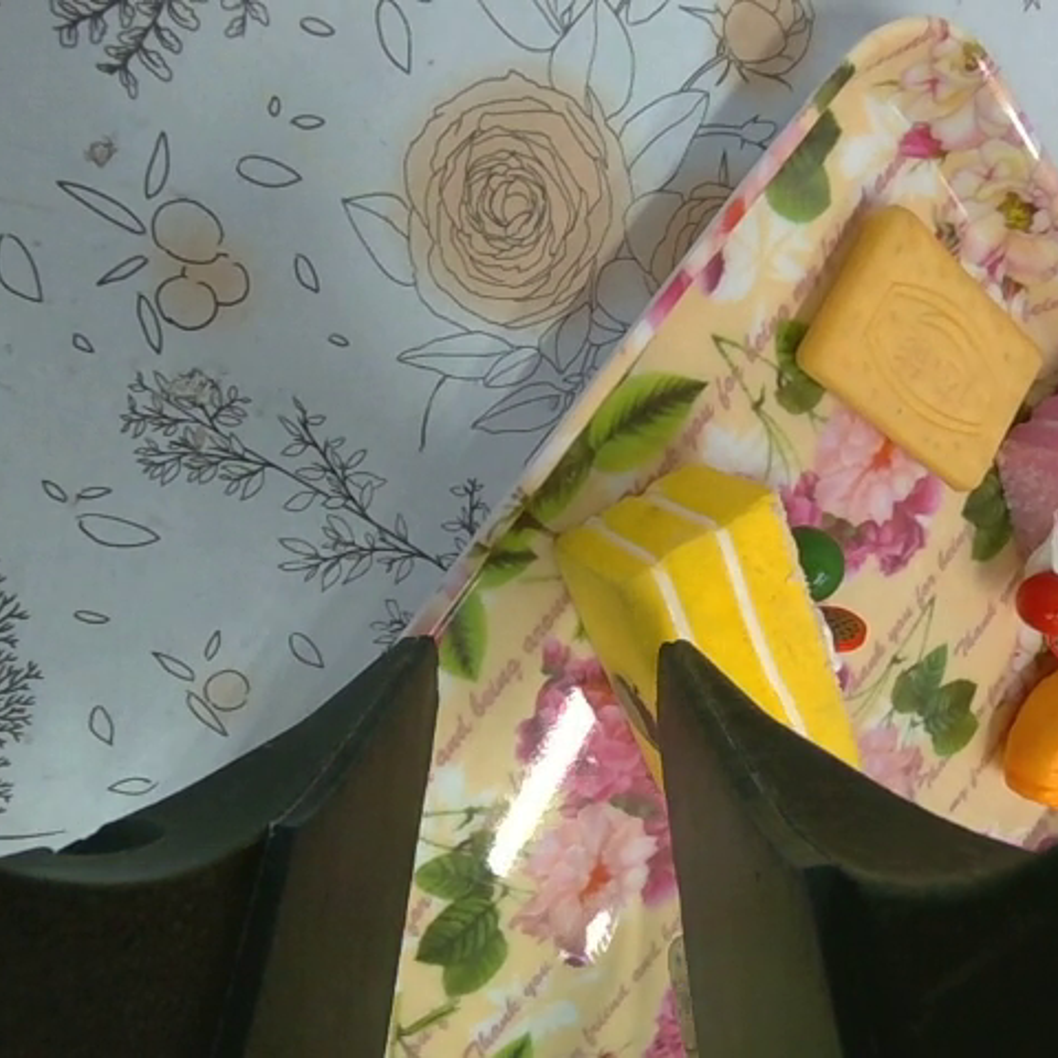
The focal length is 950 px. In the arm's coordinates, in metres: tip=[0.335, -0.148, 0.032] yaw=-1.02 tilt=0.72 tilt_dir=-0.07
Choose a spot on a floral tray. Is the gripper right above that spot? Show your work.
Floral tray: at (541, 942)
Spot straight below the gripper: (492, 610)
Error right in the image: about 0.009 m
Error up in the image: about -0.076 m
Image right, in the arm's axes = (cos(yaw), sin(yaw)) = (cos(-1.02), sin(-1.02)) = (0.523, -0.852)
Image up, in the arm's axes = (-sin(yaw), cos(yaw)) = (0.852, 0.523)
Move = error right * image right + error up * image up = 0.009 * (0.523, -0.852) + (-0.076) * (0.852, 0.523) = (-0.060, -0.047) m
Goal = tip + move = (0.335, -0.148) + (-0.060, -0.047) = (0.275, -0.195) m
Distance to move = sqrt((-0.060)^2 + (-0.047)^2) = 0.076 m
Lined up (within 0.02 m)? 0.076 >= 0.02, so no
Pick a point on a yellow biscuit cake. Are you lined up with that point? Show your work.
Yellow biscuit cake: at (918, 351)
Spot straight below the gripper: (492, 610)
Error right in the image: about 0.085 m
Error up in the image: about 0.043 m
Image right, in the arm's axes = (cos(yaw), sin(yaw)) = (cos(-1.02), sin(-1.02)) = (0.523, -0.852)
Image up, in the arm's axes = (-sin(yaw), cos(yaw)) = (0.852, 0.523)
Move = error right * image right + error up * image up = 0.085 * (0.523, -0.852) + 0.043 * (0.852, 0.523) = (0.081, -0.050) m
Goal = tip + move = (0.335, -0.148) + (0.081, -0.050) = (0.416, -0.198) m
Distance to move = sqrt(0.081^2 + (-0.050)^2) = 0.095 m
Lined up (within 0.02 m)? 0.095 >= 0.02, so no
